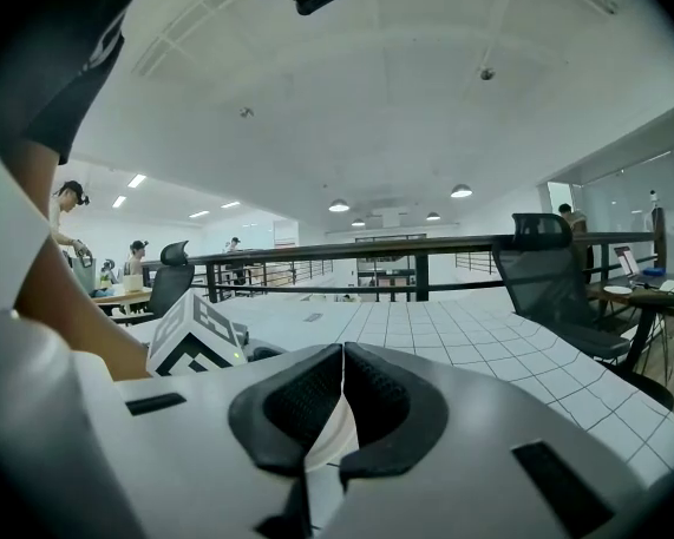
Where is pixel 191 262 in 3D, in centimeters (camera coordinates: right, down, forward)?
(-107.6, -3.3, 112.6)

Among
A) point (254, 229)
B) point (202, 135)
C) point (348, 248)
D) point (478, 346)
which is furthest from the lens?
point (254, 229)

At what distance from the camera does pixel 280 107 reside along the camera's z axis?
2.153 m

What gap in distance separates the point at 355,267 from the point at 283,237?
3.064m

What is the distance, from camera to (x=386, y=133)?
2866 millimetres

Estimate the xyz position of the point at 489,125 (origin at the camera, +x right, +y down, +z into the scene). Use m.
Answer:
(2.937, -2.738, 2.098)

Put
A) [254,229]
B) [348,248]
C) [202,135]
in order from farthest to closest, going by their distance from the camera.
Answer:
[254,229], [202,135], [348,248]

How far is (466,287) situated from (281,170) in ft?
14.553

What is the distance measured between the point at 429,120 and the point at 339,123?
169.7 centimetres

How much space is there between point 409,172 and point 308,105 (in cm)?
314.0

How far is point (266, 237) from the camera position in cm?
567.4

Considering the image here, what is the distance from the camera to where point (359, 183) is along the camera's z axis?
4711mm

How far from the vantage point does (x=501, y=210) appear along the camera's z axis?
3.146 meters

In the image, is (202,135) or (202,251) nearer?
(202,135)

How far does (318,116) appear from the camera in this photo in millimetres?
2416

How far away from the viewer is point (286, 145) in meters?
3.059

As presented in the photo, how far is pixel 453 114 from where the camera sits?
84.18 inches

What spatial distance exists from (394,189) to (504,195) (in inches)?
121.63

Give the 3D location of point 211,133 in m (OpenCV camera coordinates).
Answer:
(-2.229, -2.298, 2.243)

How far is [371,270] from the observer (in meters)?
7.205

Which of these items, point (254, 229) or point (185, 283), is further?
point (254, 229)

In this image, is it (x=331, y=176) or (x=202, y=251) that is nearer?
(x=331, y=176)

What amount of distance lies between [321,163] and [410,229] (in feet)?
13.780
